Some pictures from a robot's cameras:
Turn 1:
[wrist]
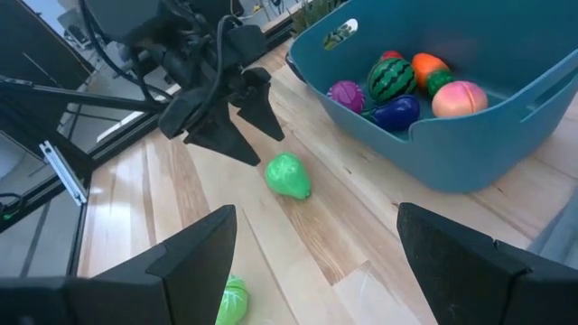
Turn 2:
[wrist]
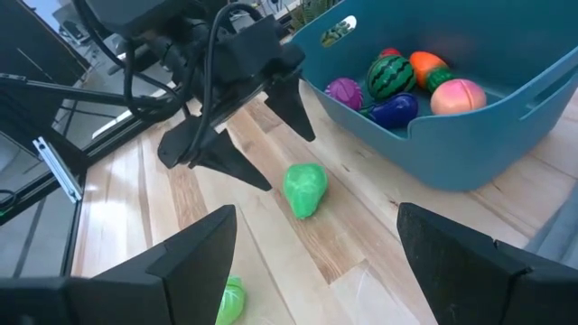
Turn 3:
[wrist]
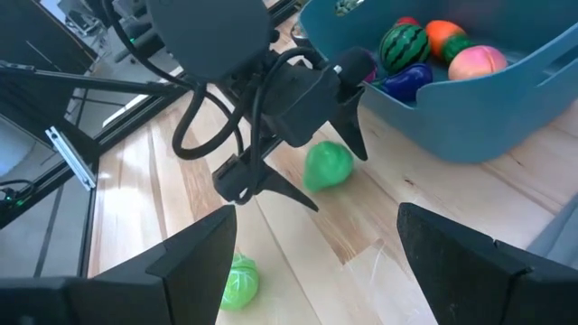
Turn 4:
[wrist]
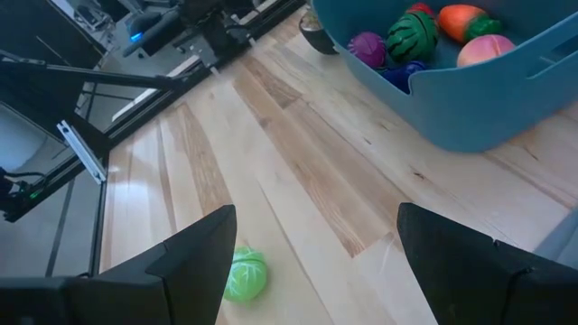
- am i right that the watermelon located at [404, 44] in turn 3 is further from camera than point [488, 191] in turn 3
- Yes
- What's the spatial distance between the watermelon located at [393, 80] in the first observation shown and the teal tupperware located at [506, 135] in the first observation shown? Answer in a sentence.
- A straight line from the watermelon located at [393, 80] in the first observation shown to the teal tupperware located at [506, 135] in the first observation shown would be 16.9 centimetres long.
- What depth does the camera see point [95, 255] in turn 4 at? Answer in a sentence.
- Point [95, 255] in turn 4 lies at roughly 45.4 centimetres from the camera.
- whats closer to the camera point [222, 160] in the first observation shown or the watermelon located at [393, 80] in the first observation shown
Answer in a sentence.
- Point [222, 160] in the first observation shown and the watermelon located at [393, 80] in the first observation shown differ in depth, and the closer of them is the watermelon located at [393, 80] in the first observation shown.
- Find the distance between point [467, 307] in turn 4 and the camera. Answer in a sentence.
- The distance from the camera to point [467, 307] in turn 4 is 7.1 centimetres.
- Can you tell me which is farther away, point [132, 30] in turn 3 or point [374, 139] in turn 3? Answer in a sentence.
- Of the two, point [132, 30] in turn 3 and point [374, 139] in turn 3, the farther is point [132, 30] in turn 3.
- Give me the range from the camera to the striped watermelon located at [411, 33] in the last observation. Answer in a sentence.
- The depth of the striped watermelon located at [411, 33] in the last observation is 34.1 centimetres.
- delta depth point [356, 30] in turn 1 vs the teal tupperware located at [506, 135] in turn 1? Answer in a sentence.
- The depth gap between the teal tupperware located at [506, 135] in turn 1 and the farther point [356, 30] in turn 1 is 19.2 centimetres.
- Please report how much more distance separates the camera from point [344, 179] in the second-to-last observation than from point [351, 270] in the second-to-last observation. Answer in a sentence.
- With point [351, 270] in the second-to-last observation set to zero depth, point [344, 179] in the second-to-last observation sits at 5.4 centimetres.
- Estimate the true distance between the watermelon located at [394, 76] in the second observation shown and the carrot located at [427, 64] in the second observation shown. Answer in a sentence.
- In the real scene, the watermelon located at [394, 76] in the second observation shown and the carrot located at [427, 64] in the second observation shown are separated by 4.7 centimetres, point to point.
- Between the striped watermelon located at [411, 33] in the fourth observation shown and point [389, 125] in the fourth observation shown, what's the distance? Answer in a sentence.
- The actual distance between the striped watermelon located at [411, 33] in the fourth observation shown and point [389, 125] in the fourth observation shown is close to 11.0 centimetres.
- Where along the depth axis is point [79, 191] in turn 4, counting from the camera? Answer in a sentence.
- The camera is separated from point [79, 191] in turn 4 by 60.7 centimetres.
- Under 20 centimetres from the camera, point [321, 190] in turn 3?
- No
